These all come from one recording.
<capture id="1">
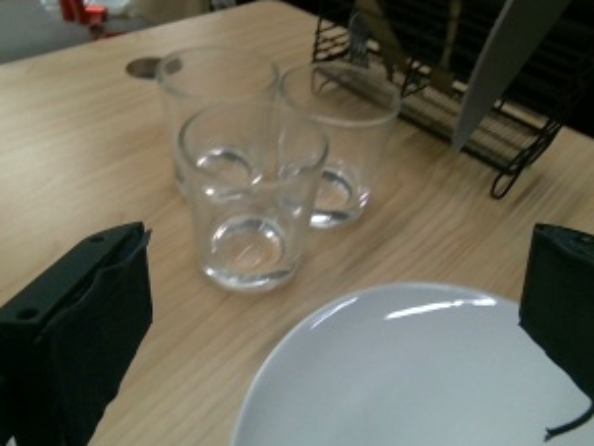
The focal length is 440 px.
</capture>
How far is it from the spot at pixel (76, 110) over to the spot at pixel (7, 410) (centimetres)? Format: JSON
{"estimate_cm": 36.1}
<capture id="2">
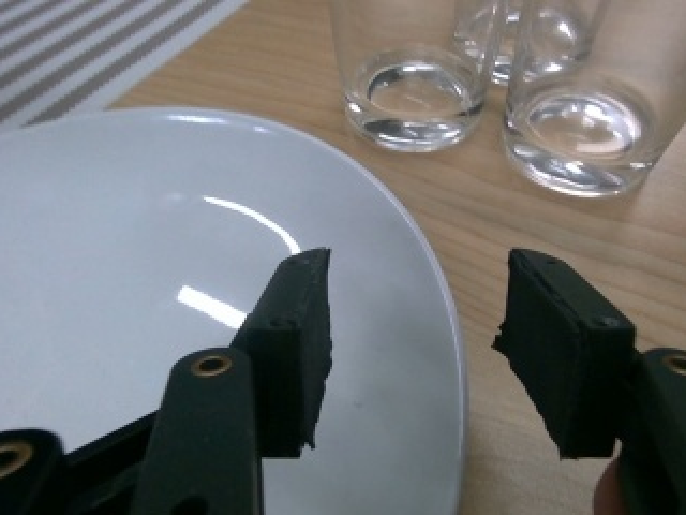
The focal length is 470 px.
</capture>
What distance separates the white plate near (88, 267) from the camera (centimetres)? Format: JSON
{"estimate_cm": 16.7}
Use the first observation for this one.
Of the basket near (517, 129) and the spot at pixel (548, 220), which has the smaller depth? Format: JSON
{"estimate": "spot at pixel (548, 220)"}
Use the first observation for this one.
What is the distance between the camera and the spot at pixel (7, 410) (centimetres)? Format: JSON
{"estimate_cm": 6.0}
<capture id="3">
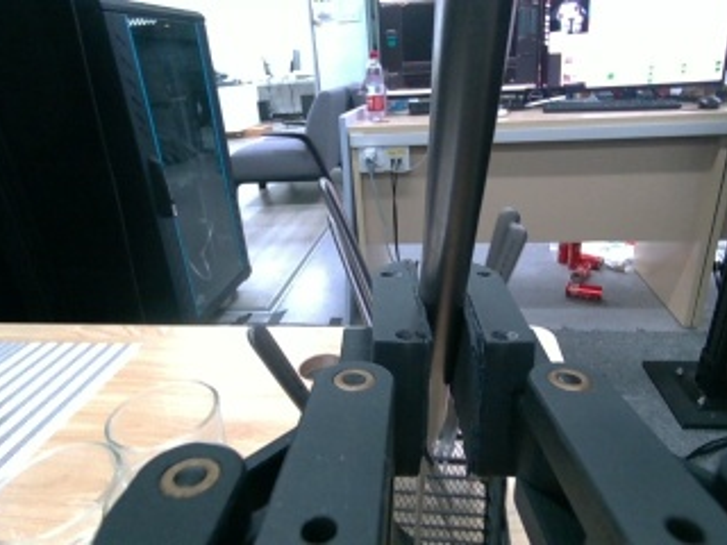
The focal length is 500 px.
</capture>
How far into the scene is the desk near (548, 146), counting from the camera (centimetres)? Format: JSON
{"estimate_cm": 153.1}
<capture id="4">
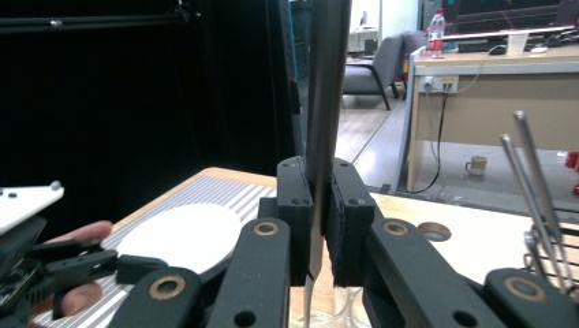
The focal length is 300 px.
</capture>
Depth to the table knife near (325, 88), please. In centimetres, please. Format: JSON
{"estimate_cm": 7.6}
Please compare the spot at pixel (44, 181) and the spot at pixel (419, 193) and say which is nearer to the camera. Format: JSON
{"estimate": "spot at pixel (44, 181)"}
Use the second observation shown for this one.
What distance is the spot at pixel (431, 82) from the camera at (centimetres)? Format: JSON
{"estimate_cm": 17.0}
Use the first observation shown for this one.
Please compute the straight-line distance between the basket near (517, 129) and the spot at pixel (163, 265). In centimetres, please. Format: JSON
{"estimate_cm": 33.7}
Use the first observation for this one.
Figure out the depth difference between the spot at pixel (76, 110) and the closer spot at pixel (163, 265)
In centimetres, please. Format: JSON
{"estimate_cm": 10.6}
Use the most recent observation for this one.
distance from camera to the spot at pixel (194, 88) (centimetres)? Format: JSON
{"estimate_cm": 153.3}
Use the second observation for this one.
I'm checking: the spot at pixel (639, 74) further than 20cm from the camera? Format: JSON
{"estimate": false}
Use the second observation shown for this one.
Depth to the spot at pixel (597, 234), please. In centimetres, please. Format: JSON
{"estimate_cm": 16.5}
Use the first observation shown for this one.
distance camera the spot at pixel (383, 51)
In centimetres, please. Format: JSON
{"estimate_cm": 38.1}
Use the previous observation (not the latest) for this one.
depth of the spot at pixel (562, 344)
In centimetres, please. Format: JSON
{"estimate_cm": 166.5}
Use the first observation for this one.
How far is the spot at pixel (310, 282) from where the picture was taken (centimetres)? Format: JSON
{"estimate_cm": 26.5}
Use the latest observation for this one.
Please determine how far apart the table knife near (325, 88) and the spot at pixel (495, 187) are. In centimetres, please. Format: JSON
{"estimate_cm": 199.8}
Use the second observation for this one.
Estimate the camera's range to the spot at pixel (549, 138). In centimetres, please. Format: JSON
{"estimate_cm": 16.7}
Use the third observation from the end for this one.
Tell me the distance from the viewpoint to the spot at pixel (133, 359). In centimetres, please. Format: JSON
{"estimate_cm": 14.9}
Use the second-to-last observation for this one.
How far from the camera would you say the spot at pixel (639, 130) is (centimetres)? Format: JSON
{"estimate_cm": 145.6}
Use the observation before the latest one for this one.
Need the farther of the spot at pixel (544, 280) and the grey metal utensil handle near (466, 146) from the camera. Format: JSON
{"estimate": "spot at pixel (544, 280)"}
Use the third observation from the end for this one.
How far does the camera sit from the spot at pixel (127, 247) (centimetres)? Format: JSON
{"estimate_cm": 17.0}
